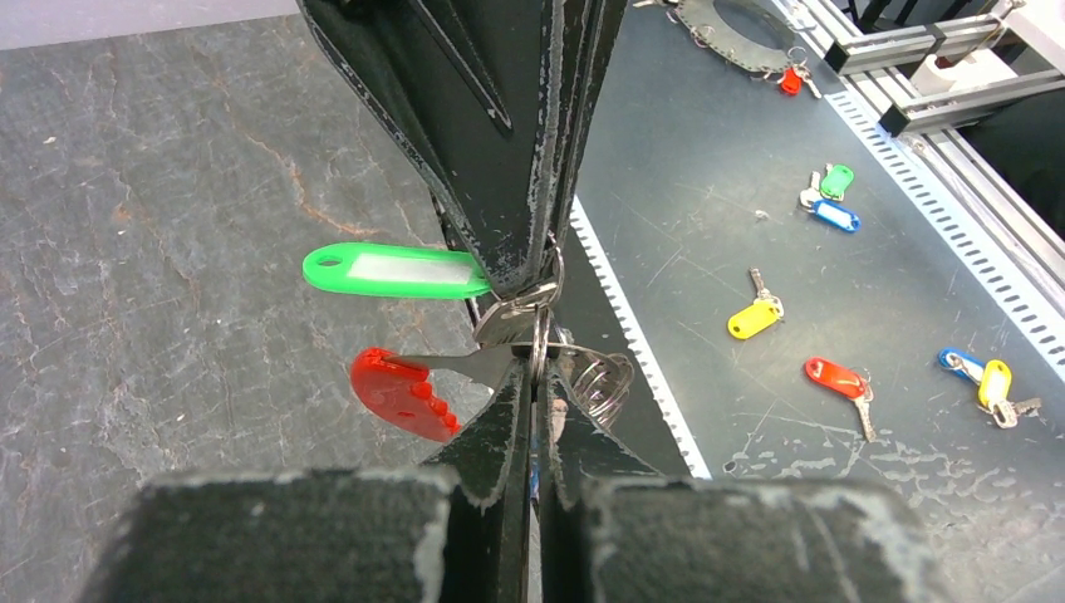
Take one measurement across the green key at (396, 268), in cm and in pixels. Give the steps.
Real size ≈ 1.2 cm
Edges: (394, 296), (399, 246)
Apparent size = √((399 − 394)² + (296 − 246)²) = 50 px
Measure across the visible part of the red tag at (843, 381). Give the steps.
Real size ≈ 5.1 cm
Edges: (805, 363), (865, 391)
Apparent size = √((865 − 805)² + (391 − 363)²) = 66 px
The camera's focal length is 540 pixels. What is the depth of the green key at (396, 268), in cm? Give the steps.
Distance = focal length × real size ÷ apparent size = 540 × 1.2 ÷ 50 = 13.0 cm
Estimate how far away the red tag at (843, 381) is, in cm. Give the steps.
Distance = focal length × real size ÷ apparent size = 540 × 5.1 ÷ 66 = 41.7 cm
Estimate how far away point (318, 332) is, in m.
0.434
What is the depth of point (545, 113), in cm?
10.7
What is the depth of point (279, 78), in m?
0.573
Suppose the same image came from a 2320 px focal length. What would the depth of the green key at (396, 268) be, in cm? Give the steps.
Distance = focal length × real size ÷ apparent size = 2320 × 1.2 ÷ 50 = 55.7 cm
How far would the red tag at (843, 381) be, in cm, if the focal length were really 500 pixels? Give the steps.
Distance = focal length × real size ÷ apparent size = 500 × 5.1 ÷ 66 = 38.6 cm
